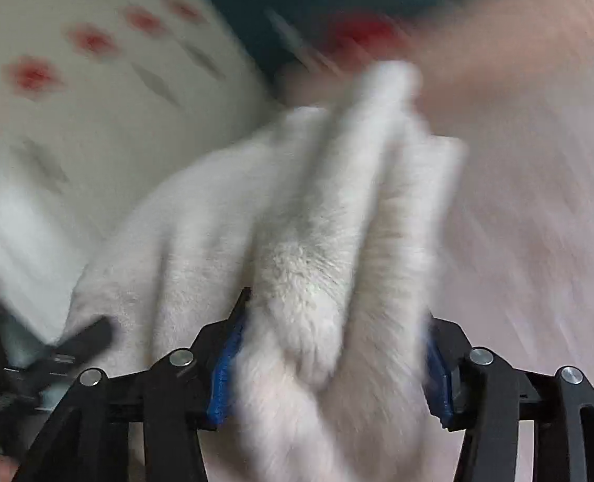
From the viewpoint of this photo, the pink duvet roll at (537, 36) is 0.61 metres away.
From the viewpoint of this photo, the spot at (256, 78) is 2.02 metres away.
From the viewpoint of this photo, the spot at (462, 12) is 0.91 metres away.
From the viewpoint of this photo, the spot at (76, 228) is 1.06 metres away.
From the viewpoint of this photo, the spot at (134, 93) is 1.32 metres away.
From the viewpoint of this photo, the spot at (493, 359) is 0.07 metres away.
